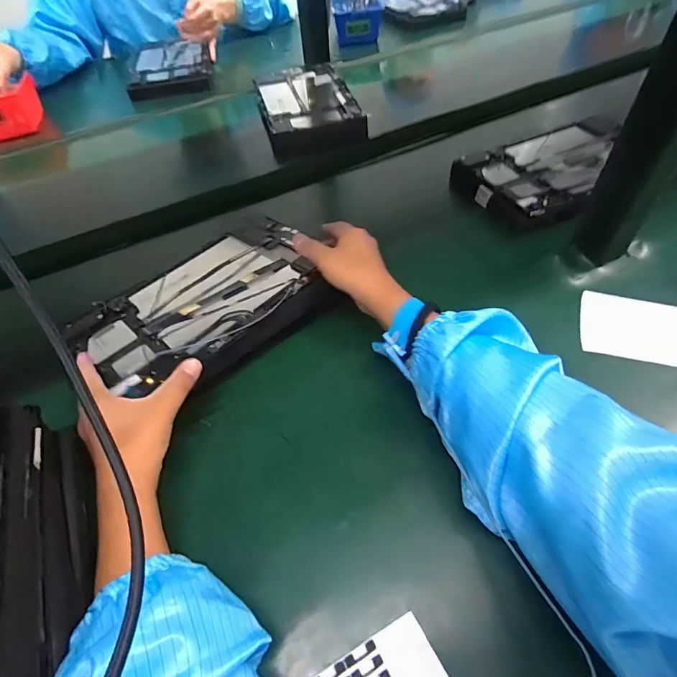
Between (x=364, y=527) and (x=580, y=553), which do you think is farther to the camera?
(x=364, y=527)

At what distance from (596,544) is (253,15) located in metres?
1.148

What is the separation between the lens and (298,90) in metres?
0.736

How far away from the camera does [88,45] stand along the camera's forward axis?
96.1 centimetres

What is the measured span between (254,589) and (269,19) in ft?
3.671

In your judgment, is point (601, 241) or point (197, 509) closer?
point (197, 509)

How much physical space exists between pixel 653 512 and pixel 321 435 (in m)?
0.211

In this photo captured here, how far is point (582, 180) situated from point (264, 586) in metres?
0.524

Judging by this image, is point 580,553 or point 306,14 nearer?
point 580,553

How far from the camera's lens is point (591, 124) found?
586 mm

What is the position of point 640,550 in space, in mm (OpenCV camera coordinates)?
(141, 99, 193)

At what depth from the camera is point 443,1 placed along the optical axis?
99.4 centimetres

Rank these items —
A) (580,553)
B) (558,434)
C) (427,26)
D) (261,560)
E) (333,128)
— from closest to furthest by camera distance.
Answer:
(580,553)
(558,434)
(261,560)
(333,128)
(427,26)

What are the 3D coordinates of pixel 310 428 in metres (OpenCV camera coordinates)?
(-0.022, 0.073, 0.336)

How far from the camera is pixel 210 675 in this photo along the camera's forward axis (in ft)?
0.626

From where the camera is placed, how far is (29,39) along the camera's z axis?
2.634 ft

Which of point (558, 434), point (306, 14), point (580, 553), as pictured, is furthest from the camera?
point (306, 14)

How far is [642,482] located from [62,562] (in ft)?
1.098

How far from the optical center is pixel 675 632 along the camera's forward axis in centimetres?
17.1

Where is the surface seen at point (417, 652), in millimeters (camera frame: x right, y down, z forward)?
(46, 185, 245)

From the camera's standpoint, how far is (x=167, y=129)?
1.151m

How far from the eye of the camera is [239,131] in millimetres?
1142

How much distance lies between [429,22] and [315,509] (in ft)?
3.771
